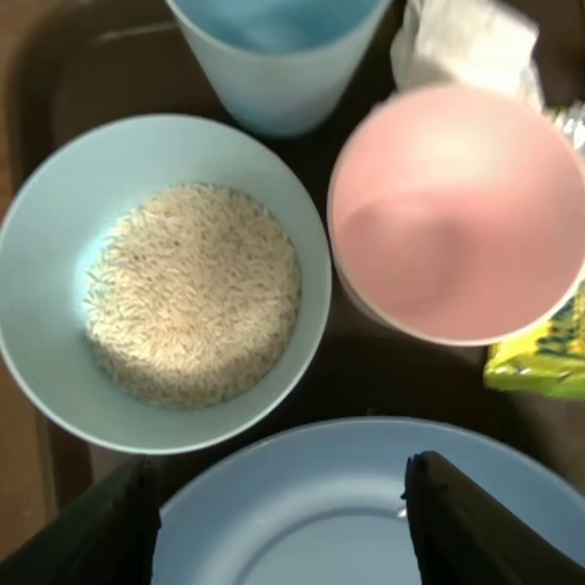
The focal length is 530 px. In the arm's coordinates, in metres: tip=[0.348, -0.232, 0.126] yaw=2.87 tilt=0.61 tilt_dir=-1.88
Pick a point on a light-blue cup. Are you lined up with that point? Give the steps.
Light-blue cup: pixel (267, 57)
Spot straight below the gripper: (272, 419)
Offset right in the picture ~ -0.003 m
Offset up in the picture ~ 0.112 m
Picture right, in the arm's axes = (cos(yaw), sin(yaw)) = (cos(2.87), sin(2.87)) = (-0.963, 0.268)
Picture up, in the arm's axes = (-sin(yaw), cos(yaw)) = (-0.268, -0.963)
Move = offset right * picture right + offset up * picture up = -0.003 * (-0.963, 0.268) + 0.112 * (-0.268, -0.963) = (-0.027, -0.109) m
Goal = tip + move = (0.348, -0.232) + (-0.027, -0.109) = (0.321, -0.341) m
Distance to move = sqrt((-0.027)**2 + (-0.109)**2) = 0.112 m
Lined up (within 0.02 m)? 0.112 >= 0.02, so no
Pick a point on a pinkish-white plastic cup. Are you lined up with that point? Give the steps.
Pinkish-white plastic cup: pixel (444, 208)
Spot straight below the gripper: (272, 419)
Offset right in the picture ~ 0.067 m
Offset up in the picture ~ 0.084 m
Picture right, in the arm's axes = (cos(yaw), sin(yaw)) = (cos(2.87), sin(2.87)) = (-0.963, 0.268)
Picture up, in the arm's axes = (-sin(yaw), cos(yaw)) = (-0.268, -0.963)
Move = offset right * picture right + offset up * picture up = 0.067 * (-0.963, 0.268) + 0.084 * (-0.268, -0.963) = (-0.087, -0.063) m
Goal = tip + move = (0.348, -0.232) + (-0.087, -0.063) = (0.261, -0.295) m
Distance to move = sqrt((-0.087)**2 + (-0.063)**2) = 0.107 m
Lined up (within 0.02 m)? 0.107 >= 0.02, so no
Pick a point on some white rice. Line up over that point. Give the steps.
White rice: pixel (194, 290)
Spot straight below the gripper: (272, 419)
Offset right in the picture ~ -0.032 m
Offset up in the picture ~ 0.053 m
Picture right, in the arm's axes = (cos(yaw), sin(yaw)) = (cos(2.87), sin(2.87)) = (-0.963, 0.268)
Picture up, in the arm's axes = (-sin(yaw), cos(yaw)) = (-0.268, -0.963)
Move = offset right * picture right + offset up * picture up = -0.032 * (-0.963, 0.268) + 0.053 * (-0.268, -0.963) = (0.017, -0.060) m
Goal = tip + move = (0.348, -0.232) + (0.017, -0.060) = (0.365, -0.292) m
Distance to move = sqrt(0.017**2 + (-0.060)**2) = 0.062 m
Lined up before moving (within 0.02 m)? 0.062 >= 0.02, so no
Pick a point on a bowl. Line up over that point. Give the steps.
Bowl: pixel (147, 153)
Spot straight below the gripper: (272, 419)
Offset right in the picture ~ -0.051 m
Offset up in the picture ~ 0.104 m
Picture right, in the arm's axes = (cos(yaw), sin(yaw)) = (cos(2.87), sin(2.87)) = (-0.963, 0.268)
Picture up, in the arm's axes = (-sin(yaw), cos(yaw)) = (-0.268, -0.963)
Move = offset right * picture right + offset up * picture up = -0.051 * (-0.963, 0.268) + 0.104 * (-0.268, -0.963) = (0.021, -0.114) m
Goal = tip + move = (0.348, -0.232) + (0.021, -0.114) = (0.369, -0.346) m
Distance to move = sqrt(0.021**2 + (-0.114)**2) = 0.116 m
Lined up before moving (within 0.02 m)? 0.116 >= 0.02, so no
